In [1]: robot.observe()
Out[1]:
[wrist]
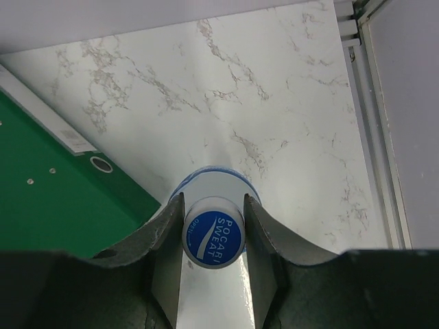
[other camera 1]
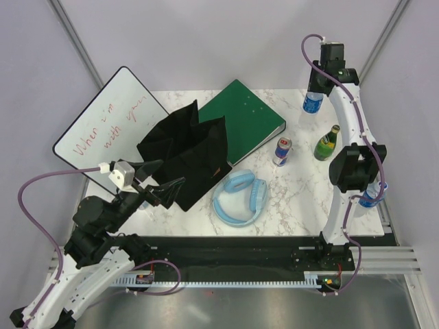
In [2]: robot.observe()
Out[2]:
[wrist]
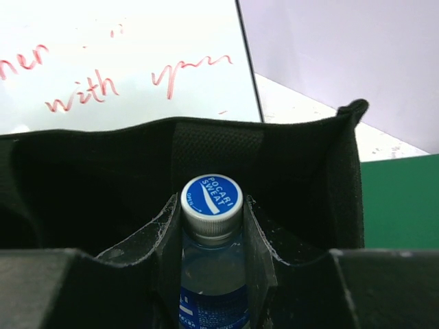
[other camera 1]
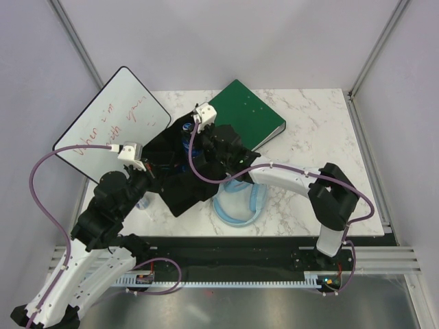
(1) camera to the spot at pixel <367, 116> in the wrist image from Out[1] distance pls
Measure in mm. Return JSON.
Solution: {"result_mm": 409}
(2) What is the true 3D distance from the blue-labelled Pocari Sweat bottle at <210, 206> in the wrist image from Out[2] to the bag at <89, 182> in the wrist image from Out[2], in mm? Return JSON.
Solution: {"result_mm": 91}
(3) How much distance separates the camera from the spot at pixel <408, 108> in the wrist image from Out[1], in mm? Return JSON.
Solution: {"result_mm": 379}
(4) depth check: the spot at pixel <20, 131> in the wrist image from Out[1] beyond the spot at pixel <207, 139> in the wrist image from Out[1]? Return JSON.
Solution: {"result": false}
